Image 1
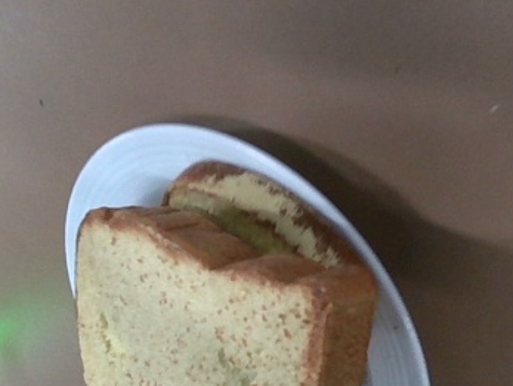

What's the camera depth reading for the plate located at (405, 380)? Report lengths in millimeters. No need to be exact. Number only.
219

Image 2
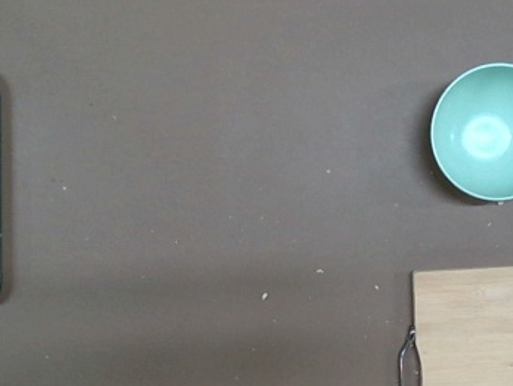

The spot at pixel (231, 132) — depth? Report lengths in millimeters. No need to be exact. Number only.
630

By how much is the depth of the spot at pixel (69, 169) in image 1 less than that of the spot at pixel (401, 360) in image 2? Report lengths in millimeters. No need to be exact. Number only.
233

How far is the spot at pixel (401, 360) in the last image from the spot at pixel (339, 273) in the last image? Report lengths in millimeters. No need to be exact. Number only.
118

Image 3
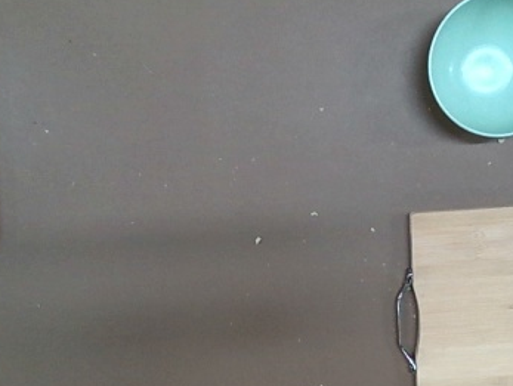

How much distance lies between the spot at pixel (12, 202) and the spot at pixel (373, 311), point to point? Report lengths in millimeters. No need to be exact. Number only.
404

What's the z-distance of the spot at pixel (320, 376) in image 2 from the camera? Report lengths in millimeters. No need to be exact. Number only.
616

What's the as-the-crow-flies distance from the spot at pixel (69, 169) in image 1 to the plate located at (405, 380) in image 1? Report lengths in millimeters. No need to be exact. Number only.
242

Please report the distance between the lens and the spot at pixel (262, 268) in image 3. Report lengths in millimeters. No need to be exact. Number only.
617

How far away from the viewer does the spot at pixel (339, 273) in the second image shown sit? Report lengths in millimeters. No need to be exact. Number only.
613

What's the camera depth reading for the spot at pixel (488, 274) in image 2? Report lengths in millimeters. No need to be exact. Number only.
576

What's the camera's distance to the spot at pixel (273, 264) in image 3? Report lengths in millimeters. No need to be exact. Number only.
615

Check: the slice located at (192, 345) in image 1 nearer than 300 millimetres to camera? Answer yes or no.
Yes

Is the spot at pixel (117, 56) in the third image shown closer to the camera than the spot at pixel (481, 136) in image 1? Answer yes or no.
No

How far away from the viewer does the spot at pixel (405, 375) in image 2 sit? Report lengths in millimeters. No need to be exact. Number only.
598

